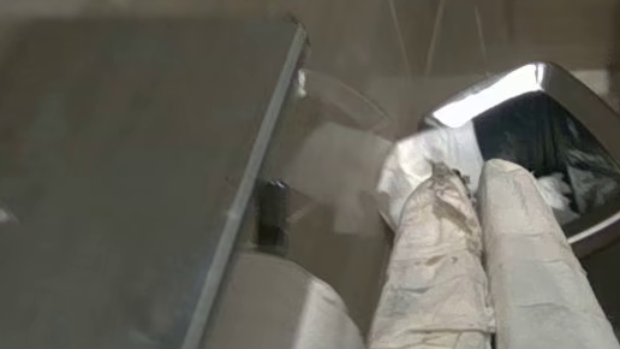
- What's the distance from my viewpoint to the surface at (578,158) in centimeters?
- 78.0 centimeters.
- Quick sanity check: the surface at (190,80) more than 10 centimeters out from the camera?
- Yes.
- What's the depth to the surface at (90,98) in centimeters?
- 26.3 centimeters.
- Compute the depth difference, the surface at (279,58) minus the surface at (228,266). Use centimeters.
- 4.3 centimeters.
- From the camera's point of view, which is nearer: the surface at (549,129) or the surface at (27,288)?
- The surface at (27,288).
